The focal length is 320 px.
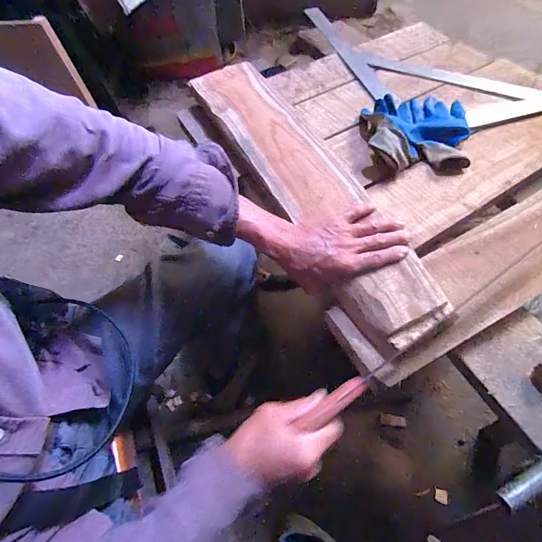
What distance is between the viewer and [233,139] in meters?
0.58

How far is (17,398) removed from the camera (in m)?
0.28

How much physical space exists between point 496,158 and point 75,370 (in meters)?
0.75

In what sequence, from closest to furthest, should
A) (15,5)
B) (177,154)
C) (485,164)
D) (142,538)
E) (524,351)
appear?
(142,538) < (177,154) < (524,351) < (485,164) < (15,5)

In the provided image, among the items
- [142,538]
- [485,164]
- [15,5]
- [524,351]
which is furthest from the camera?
[15,5]

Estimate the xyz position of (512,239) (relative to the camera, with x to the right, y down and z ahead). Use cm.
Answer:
(36.4, -4.7, 48.3)

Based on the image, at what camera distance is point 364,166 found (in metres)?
0.57

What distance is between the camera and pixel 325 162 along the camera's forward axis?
1.744ft

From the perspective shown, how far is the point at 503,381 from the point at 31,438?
53.0 centimetres

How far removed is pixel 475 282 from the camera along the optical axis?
1.474 feet

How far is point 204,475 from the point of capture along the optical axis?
0.32 meters

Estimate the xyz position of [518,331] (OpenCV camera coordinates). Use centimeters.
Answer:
(34.4, 8.3, 44.5)

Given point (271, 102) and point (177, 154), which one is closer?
point (177, 154)

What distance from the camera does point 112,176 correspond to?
333 mm

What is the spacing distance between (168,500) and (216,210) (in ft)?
1.02

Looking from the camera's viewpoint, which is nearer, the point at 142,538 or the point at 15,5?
the point at 142,538

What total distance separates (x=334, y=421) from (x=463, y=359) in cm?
21.4

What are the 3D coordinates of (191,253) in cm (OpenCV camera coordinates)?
(-13.1, -2.8, 52.5)

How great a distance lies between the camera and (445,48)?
0.77 meters

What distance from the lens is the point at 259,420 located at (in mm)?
345

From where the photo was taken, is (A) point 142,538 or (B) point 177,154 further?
(B) point 177,154

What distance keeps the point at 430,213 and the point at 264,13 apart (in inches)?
47.64

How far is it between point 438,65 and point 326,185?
49.1 centimetres
